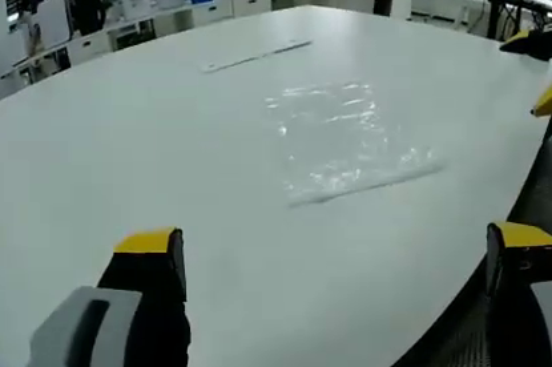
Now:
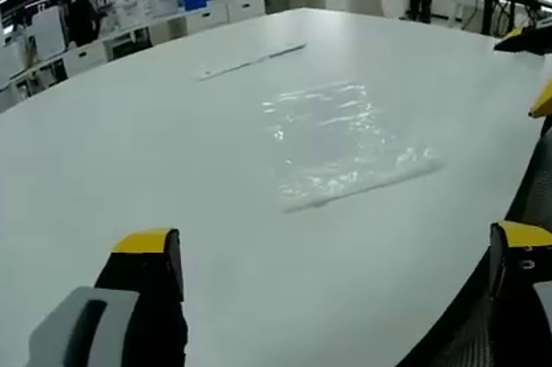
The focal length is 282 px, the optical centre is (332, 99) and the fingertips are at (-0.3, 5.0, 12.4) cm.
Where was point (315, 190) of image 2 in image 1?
[317, 186]
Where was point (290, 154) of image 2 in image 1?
[293, 151]
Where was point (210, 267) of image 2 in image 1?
[212, 261]
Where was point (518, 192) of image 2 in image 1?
[520, 193]
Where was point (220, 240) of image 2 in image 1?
[218, 237]
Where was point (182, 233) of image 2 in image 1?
[185, 231]
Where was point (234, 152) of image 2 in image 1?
[234, 149]
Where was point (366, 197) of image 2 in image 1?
[368, 195]
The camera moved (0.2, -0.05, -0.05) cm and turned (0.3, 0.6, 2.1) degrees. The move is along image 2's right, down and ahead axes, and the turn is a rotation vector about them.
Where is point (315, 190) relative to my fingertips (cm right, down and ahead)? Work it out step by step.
Same point in image 1: (317, 186)
Lens distortion: small
Without the rotation = (317, 186) rotated by (-0.3, -0.6, -2.1) degrees = (317, 188)
Disparity in x = 317 - 315 = 2 px, too small to triangulate
Estimated depth ≈ 27.0 cm
Right of the camera ≈ -1.7 cm
Down from the camera ≈ 9.1 cm
From the fingertips = (right, down, depth) - fingertips = (-1.7, 9.1, 27.0) - (-0.3, 5.0, 12.4) = (-1.4, 4.1, 14.6) cm
Would the fingertips close on that exact spot? no
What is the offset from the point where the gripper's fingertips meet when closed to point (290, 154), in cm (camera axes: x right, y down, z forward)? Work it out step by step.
Same point in image 1: (293, 151)
Lens distortion: small
Without the rotation = (293, 151) rotated by (-0.3, -0.6, -2.1) degrees = (292, 154)
Disparity in x = 292 - 290 = 2 px, too small to triangulate
Estimated depth ≈ 32.5 cm
Right of the camera ≈ -4.9 cm
Down from the camera ≈ 6.6 cm
From the fingertips = (right, down, depth) - fingertips = (-4.9, 6.6, 32.5) - (-0.3, 5.0, 12.4) = (-4.6, 1.6, 20.1) cm
Would the fingertips close on that exact spot? no
